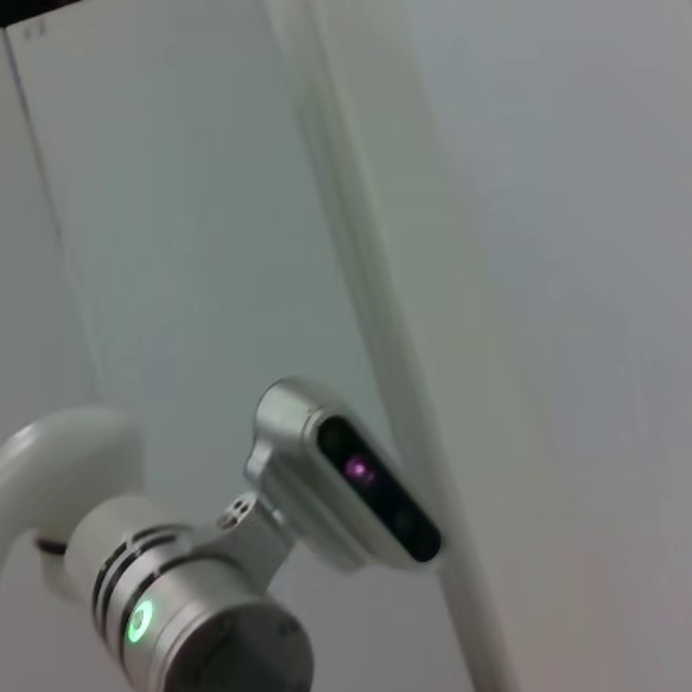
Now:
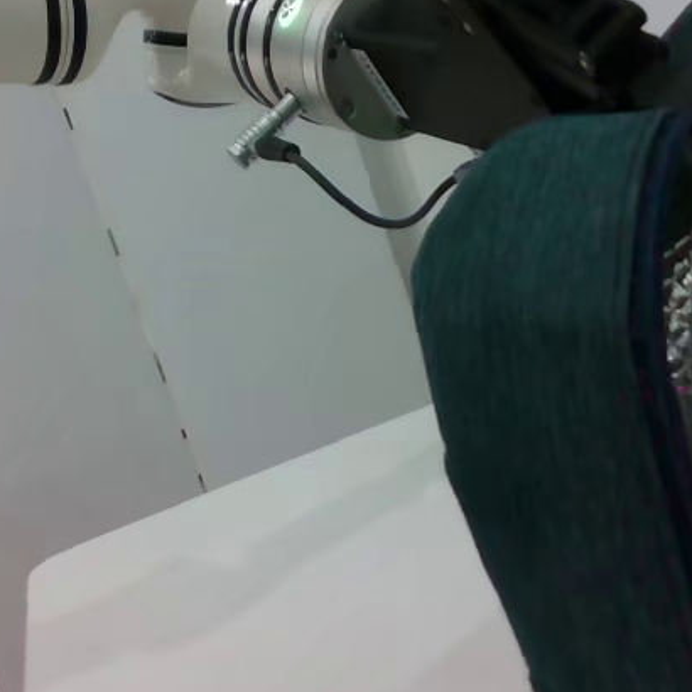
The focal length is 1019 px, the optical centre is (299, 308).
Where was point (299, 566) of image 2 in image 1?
out of view
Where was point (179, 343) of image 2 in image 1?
out of view
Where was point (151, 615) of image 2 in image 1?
out of view
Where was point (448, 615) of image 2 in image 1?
out of view
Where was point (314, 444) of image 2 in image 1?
out of view
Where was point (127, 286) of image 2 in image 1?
hidden
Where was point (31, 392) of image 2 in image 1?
out of view
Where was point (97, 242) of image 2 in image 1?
hidden
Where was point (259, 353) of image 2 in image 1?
out of view
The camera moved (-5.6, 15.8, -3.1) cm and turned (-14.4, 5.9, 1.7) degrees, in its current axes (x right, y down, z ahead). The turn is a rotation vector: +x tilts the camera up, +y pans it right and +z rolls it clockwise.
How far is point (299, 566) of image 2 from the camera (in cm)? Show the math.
In image 1: out of view, so can't triangulate
Depth by eye ~ 57.1 cm
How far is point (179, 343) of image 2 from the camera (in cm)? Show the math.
In image 1: out of view, so can't triangulate
Depth by eye ~ 142.8 cm
